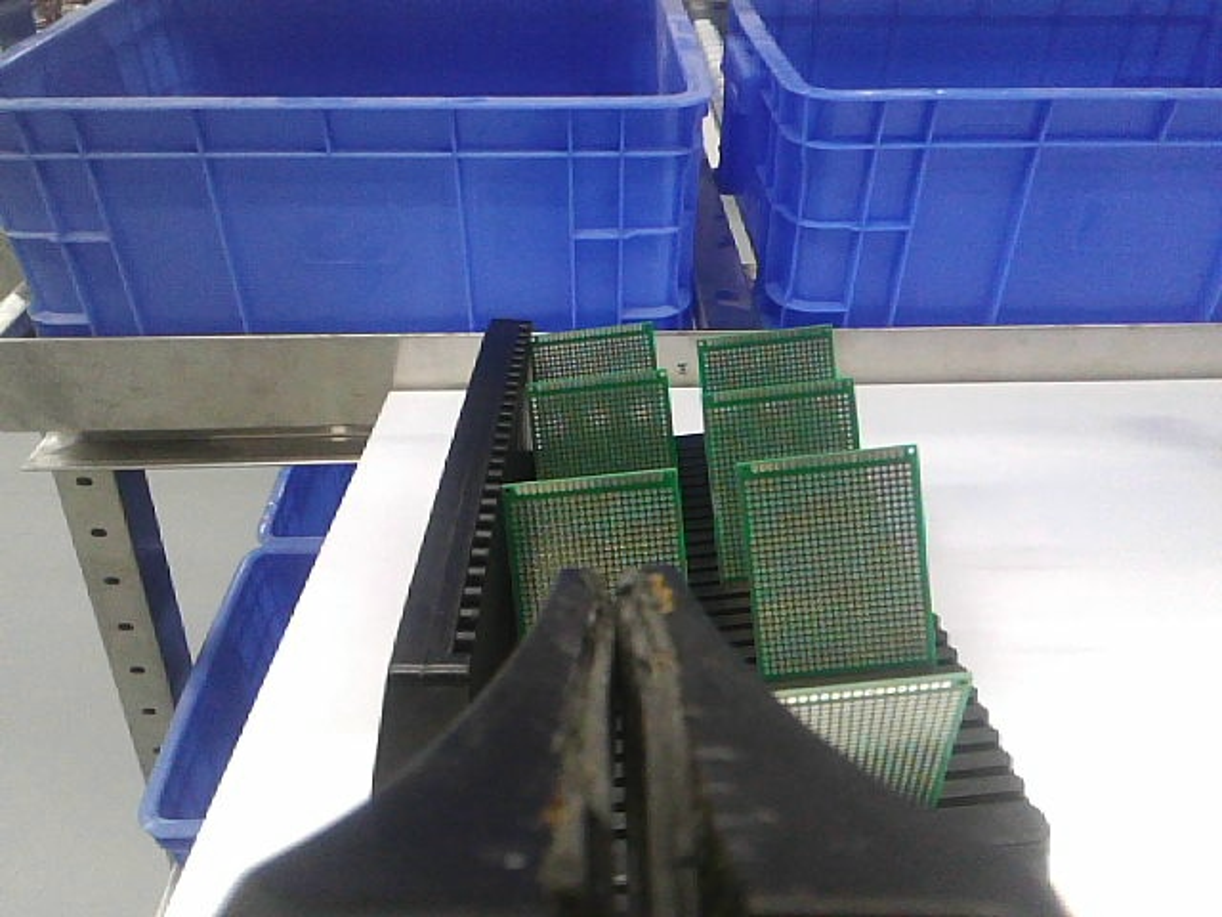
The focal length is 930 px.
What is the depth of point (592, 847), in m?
0.077
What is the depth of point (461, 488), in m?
0.310
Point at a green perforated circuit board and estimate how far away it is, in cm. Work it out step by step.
Location: (833, 520)
Endpoints: (827, 455), (848, 668)
Span in the image = √((848 - 827)² + (668 - 455)²) = 214 px
Actual span ≈ 7.5 cm
Depth = focal length × actual span / span in the image = 930 × 7.5 / 214 = 32.6 cm
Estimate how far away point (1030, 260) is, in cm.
57.6
